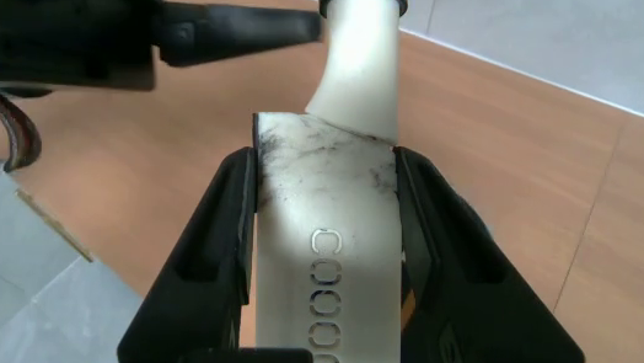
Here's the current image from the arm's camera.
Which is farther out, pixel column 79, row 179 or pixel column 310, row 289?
pixel column 79, row 179
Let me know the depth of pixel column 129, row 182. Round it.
roughly 55 centimeters
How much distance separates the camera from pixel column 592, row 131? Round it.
roughly 61 centimeters
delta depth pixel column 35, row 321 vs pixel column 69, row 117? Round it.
roughly 58 centimeters
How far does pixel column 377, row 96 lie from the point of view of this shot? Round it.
roughly 12 centimeters
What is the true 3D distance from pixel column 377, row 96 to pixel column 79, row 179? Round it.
roughly 56 centimeters
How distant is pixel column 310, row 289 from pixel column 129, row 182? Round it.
roughly 51 centimeters
